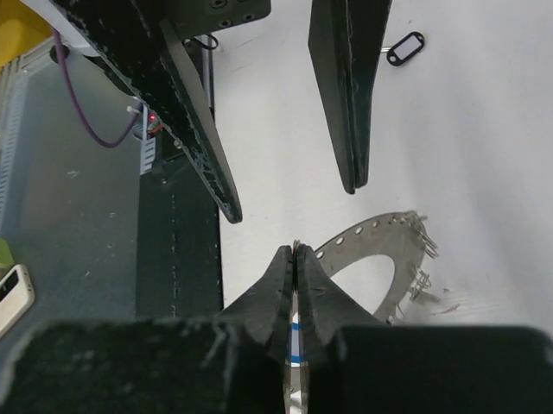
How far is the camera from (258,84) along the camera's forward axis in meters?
0.50

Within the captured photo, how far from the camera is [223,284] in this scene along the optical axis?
429mm

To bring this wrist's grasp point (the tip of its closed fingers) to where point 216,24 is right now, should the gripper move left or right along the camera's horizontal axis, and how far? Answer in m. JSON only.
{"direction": "left", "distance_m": 0.032}

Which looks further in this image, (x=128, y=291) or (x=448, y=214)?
(x=128, y=291)

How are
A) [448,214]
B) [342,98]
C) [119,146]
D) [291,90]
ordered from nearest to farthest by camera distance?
[342,98], [448,214], [291,90], [119,146]

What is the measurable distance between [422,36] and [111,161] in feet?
1.56

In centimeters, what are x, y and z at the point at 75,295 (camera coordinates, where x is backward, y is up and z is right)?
(-54.0, -12.5, -28.2)

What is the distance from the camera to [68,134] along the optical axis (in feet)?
2.23

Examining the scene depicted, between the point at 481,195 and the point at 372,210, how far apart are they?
101 mm

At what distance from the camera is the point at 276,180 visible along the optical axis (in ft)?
1.44

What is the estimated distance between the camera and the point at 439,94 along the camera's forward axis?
37.6 cm

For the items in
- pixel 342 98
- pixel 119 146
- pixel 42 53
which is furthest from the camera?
pixel 42 53

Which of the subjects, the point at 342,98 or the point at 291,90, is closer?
the point at 342,98

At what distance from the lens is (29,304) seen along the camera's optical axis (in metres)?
0.58

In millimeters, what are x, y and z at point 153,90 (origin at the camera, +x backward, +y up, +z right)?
(-109, 33, -35)

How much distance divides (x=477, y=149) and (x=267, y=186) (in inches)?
8.93

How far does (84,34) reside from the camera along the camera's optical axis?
0.10 meters

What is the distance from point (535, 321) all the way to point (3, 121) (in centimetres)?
97.8

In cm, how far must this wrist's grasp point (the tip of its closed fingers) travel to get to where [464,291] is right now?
23.0

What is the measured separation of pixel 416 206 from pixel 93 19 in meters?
0.32

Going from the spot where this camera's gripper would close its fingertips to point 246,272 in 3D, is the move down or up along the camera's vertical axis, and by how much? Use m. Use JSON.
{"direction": "down", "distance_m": 0.054}

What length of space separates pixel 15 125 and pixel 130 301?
529 mm

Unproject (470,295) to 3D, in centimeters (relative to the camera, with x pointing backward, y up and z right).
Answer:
(-30.7, -7.6, 16.6)

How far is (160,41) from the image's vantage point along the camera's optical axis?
0.344 feet

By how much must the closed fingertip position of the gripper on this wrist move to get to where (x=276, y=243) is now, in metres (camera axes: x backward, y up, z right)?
(-0.264, -0.022, -0.007)

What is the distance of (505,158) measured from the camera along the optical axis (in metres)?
0.33

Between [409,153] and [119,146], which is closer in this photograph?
[409,153]
